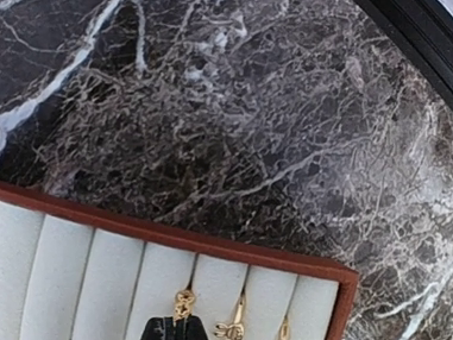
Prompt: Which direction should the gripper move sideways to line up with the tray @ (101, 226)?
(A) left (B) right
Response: (A) left

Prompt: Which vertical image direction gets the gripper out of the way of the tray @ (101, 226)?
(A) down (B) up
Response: (A) down

